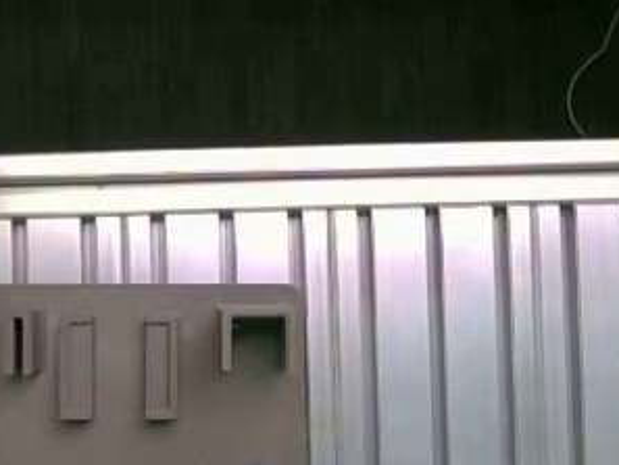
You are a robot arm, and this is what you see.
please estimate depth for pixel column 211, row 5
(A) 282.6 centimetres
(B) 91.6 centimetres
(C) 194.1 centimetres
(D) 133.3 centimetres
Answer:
D
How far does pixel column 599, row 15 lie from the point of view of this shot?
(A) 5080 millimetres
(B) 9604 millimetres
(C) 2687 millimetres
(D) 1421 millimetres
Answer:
D
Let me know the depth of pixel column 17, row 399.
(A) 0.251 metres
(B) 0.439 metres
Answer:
B
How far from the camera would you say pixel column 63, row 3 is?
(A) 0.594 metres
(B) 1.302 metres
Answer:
B
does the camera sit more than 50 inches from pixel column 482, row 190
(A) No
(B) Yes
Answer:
A
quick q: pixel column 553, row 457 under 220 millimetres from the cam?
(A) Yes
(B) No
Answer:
B
